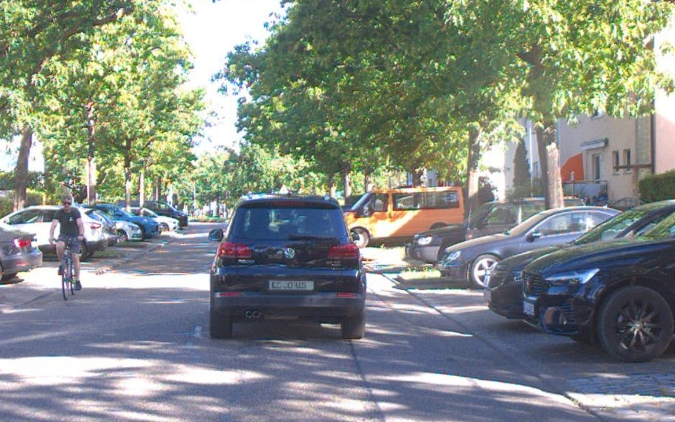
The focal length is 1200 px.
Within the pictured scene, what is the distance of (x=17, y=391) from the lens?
406 inches

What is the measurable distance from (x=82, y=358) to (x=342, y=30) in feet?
71.1

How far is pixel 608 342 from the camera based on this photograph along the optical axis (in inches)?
464

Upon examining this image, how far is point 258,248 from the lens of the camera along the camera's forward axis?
13229 mm

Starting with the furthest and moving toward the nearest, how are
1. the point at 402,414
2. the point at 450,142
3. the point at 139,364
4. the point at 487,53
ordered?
the point at 450,142 → the point at 487,53 → the point at 139,364 → the point at 402,414

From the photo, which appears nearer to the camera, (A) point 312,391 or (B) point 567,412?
(B) point 567,412

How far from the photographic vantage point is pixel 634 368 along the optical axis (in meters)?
11.2

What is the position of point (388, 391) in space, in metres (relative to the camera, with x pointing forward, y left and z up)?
(9.98, -0.42, -1.44)

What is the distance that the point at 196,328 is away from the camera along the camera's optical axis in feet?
50.0

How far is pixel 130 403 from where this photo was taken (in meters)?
9.36

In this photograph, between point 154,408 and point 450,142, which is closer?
point 154,408

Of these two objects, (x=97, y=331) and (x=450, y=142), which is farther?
(x=450, y=142)

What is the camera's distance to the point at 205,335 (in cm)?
1427

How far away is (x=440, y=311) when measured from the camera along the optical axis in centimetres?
1813

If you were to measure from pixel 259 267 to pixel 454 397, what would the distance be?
3.92 meters

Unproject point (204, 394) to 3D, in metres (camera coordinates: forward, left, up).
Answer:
(9.88, 1.10, -1.44)

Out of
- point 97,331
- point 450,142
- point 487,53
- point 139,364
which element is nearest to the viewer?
point 139,364

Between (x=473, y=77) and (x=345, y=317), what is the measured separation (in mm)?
11990

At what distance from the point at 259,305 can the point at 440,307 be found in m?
6.18

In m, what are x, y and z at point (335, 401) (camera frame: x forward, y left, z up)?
(9.48, 0.02, -1.44)

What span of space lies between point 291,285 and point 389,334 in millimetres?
2031

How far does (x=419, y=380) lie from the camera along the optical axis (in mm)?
10701

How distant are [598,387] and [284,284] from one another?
403 centimetres
